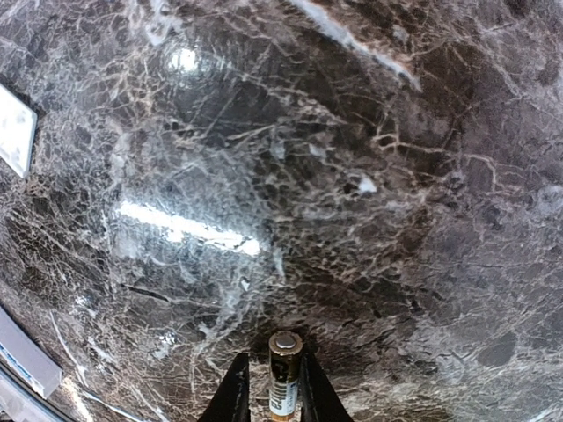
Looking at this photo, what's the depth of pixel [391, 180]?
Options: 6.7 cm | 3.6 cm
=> 6.7 cm
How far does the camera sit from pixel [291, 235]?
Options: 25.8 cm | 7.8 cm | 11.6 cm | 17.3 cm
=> 7.8 cm
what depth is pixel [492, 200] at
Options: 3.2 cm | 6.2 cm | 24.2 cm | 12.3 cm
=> 6.2 cm
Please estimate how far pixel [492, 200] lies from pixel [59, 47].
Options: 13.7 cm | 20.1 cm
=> 13.7 cm
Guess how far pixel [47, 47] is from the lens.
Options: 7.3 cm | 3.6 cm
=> 7.3 cm
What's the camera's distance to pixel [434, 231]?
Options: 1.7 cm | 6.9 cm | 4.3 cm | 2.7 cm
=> 6.9 cm
